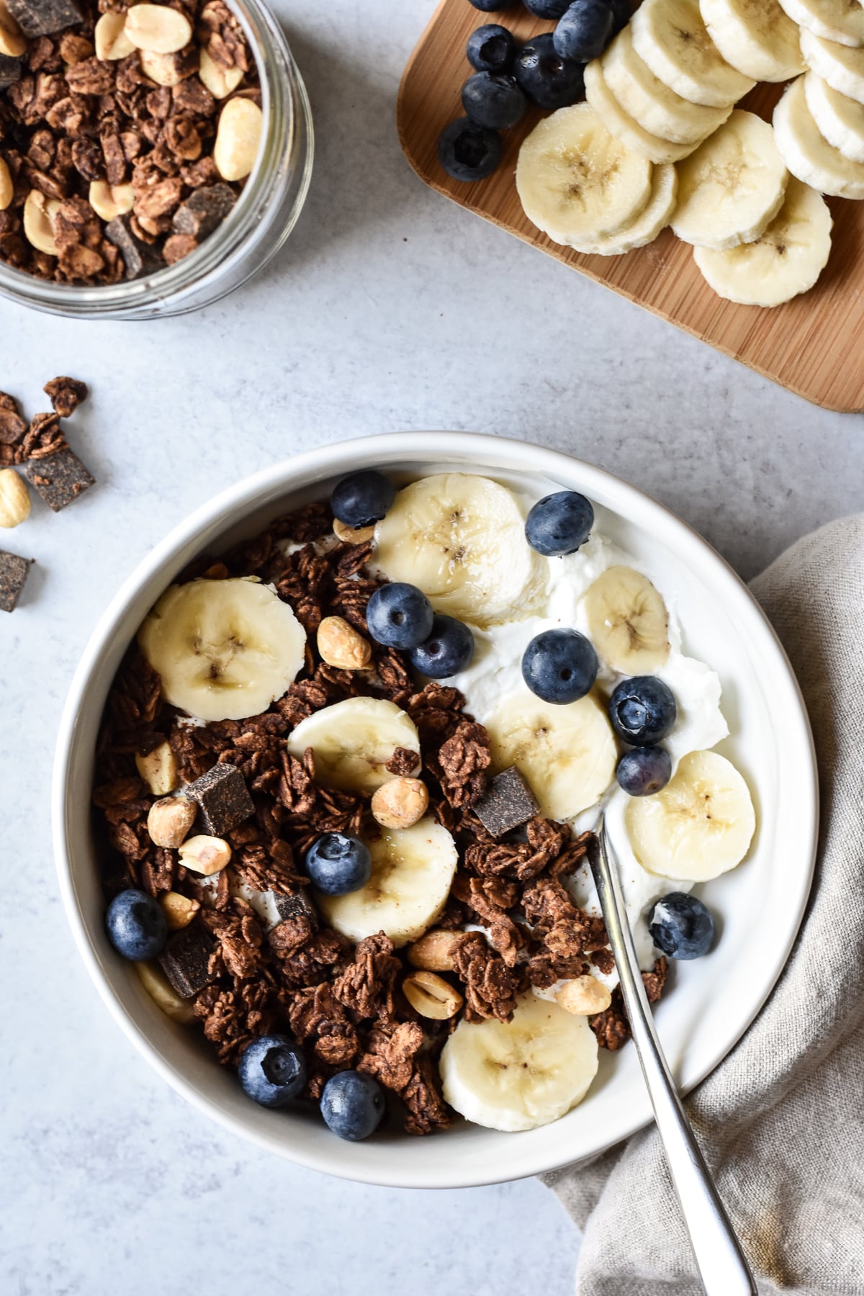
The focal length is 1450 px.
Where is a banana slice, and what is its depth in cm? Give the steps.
Location: (223, 647)
Opposite edges: (139, 636), (303, 657)
Apparent span = sqrt((303 - 139)^2 + (657 - 636)^2) = 165 px
Real span: about 3.5 cm
Distance from the camera = focal length * real span / apparent span = 1450 * 3.5 / 165 = 30.8 cm
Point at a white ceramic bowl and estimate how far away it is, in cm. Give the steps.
Location: (737, 894)
Opposite edges: (64, 879), (815, 775)
Apparent span = sqrt((815 - 64)^2 + (879 - 775)^2) = 758 px
Real span: about 15.4 cm
Distance from the camera = focal length * real span / apparent span = 1450 * 15.4 / 758 = 29.5 cm
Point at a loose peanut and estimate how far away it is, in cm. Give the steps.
Location: (237, 139)
Opposite edges: (230, 179), (245, 99)
Apparent span = sqrt((245 - 230)^2 + (179 - 99)^2) = 81 px
Real span: about 1.7 cm
Distance from the camera = focal length * real span / apparent span = 1450 * 1.7 / 81 = 30.4 cm
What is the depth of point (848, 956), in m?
0.29
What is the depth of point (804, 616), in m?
0.31
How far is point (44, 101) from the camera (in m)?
0.30
